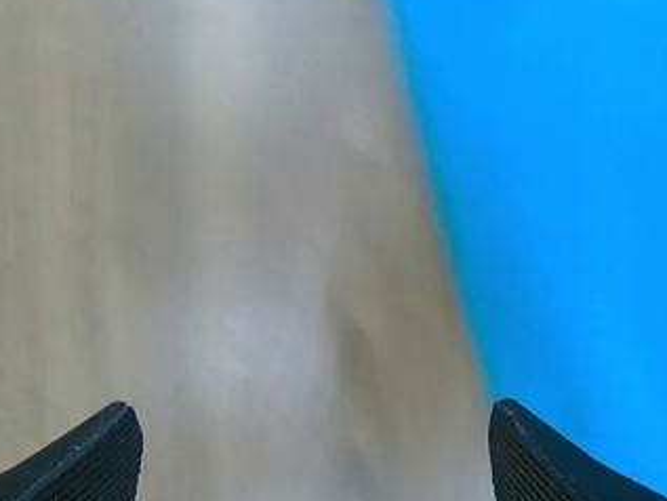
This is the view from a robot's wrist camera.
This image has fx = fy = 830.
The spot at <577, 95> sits 0.202 metres from the camera.
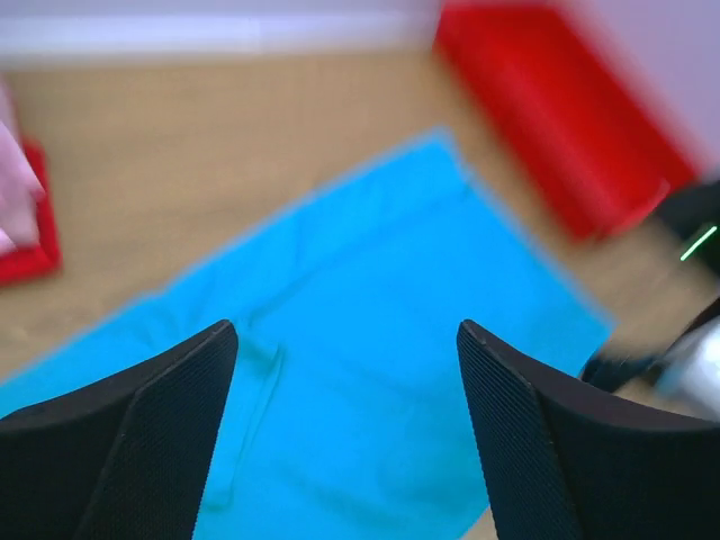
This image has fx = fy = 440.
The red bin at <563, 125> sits 0.736 metres from the camera.
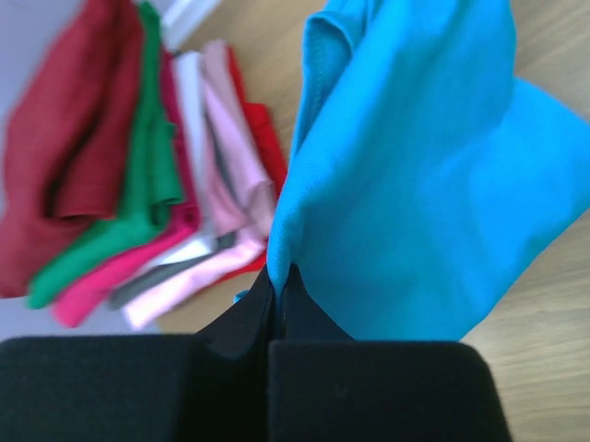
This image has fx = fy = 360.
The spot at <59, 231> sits 0.207 metres from the camera.
